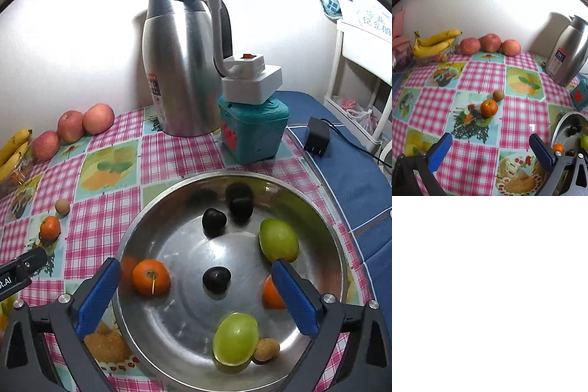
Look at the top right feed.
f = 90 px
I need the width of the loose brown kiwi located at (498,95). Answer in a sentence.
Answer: A grasp on the loose brown kiwi located at (498,95) requires a jaw opening of about 2.7 centimetres.
